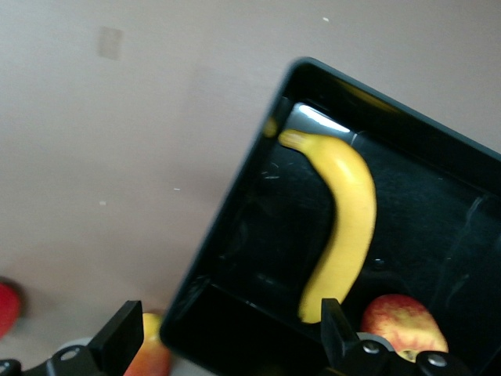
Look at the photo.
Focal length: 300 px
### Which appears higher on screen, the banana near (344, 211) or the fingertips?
The banana near (344, 211)

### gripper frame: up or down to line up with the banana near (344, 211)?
Up

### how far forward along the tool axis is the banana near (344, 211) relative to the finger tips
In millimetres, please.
109 millimetres

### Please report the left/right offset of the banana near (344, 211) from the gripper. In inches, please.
Right 3.6 inches

